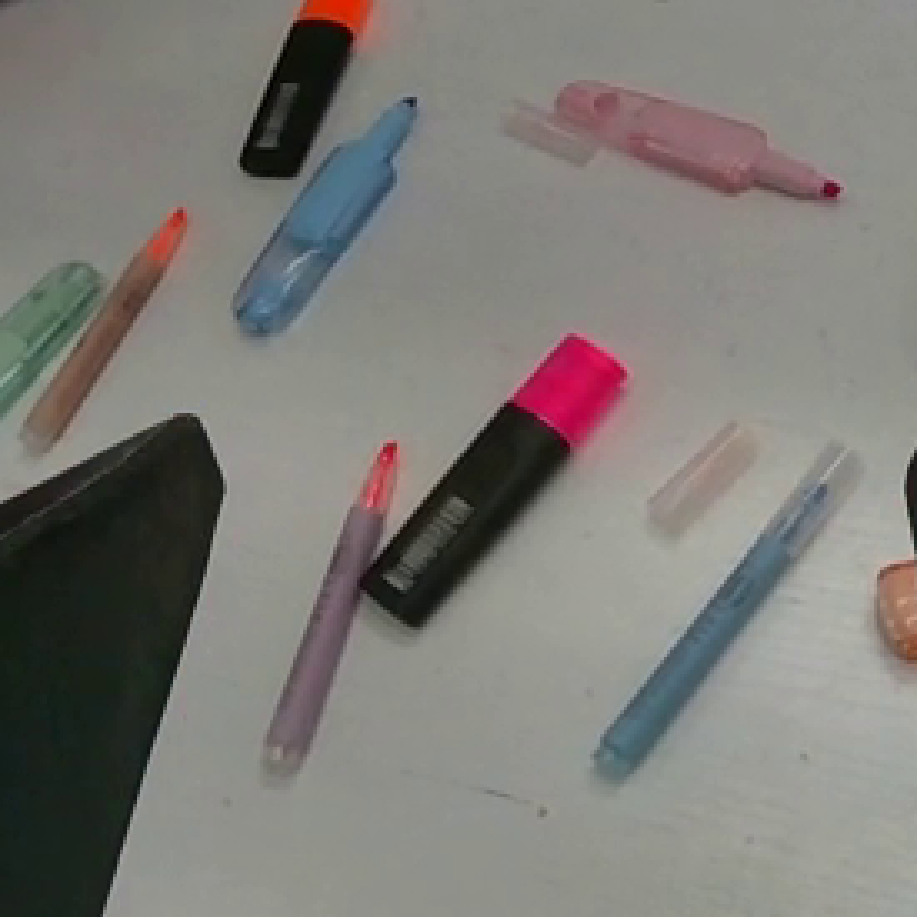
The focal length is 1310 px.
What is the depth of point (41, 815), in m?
0.106
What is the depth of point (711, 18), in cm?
53.2
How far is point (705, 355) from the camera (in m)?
0.436
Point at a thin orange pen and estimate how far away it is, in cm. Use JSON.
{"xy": [85, 368], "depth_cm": 46.0}
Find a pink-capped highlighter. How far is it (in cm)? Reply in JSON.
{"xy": [685, 141], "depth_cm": 48.0}
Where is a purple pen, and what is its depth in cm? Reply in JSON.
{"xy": [298, 711], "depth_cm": 37.6}
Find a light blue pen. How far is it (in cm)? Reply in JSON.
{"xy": [825, 485], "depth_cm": 40.0}
